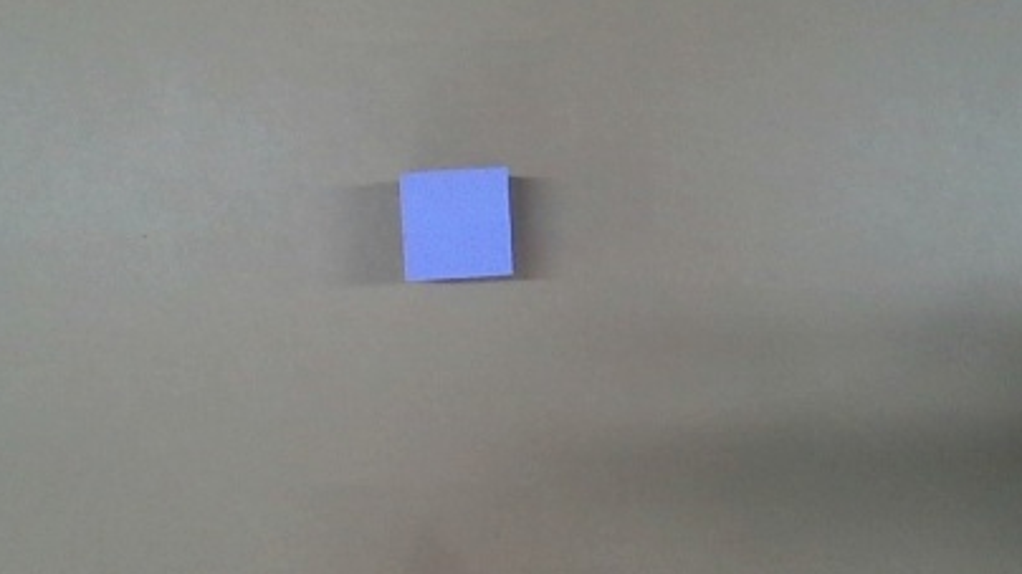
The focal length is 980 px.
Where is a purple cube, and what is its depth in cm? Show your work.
Location: (456, 208)
Opposite edges: (454, 170), (459, 279)
Apparent size = √((459 − 454)² + (279 − 170)²) = 109 px
Real size ≈ 6.1 cm
Distance from the camera = focal length × real size ÷ apparent size = 980 × 6.1 ÷ 109 = 54.8 cm
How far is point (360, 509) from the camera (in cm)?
61.6
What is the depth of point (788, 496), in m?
0.618
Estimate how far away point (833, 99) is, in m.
0.607
